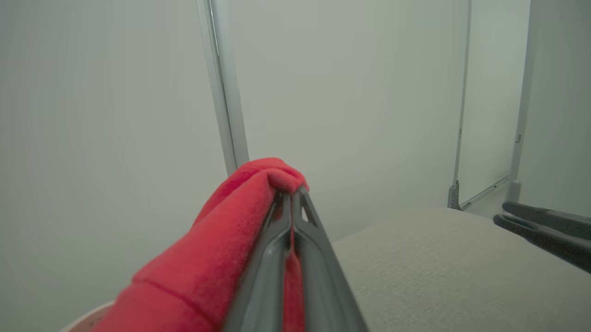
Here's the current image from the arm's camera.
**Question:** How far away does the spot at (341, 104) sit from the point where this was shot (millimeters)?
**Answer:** ~739 millimeters

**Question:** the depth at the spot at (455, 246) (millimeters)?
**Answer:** ~471 millimeters

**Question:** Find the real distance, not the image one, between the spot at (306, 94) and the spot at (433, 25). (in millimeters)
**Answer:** ~608 millimeters

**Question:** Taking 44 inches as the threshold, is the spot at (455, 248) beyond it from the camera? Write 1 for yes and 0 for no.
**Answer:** 0

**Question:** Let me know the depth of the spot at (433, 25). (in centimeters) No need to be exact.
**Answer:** ~83 centimeters

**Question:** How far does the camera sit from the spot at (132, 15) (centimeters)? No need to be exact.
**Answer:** ~47 centimeters

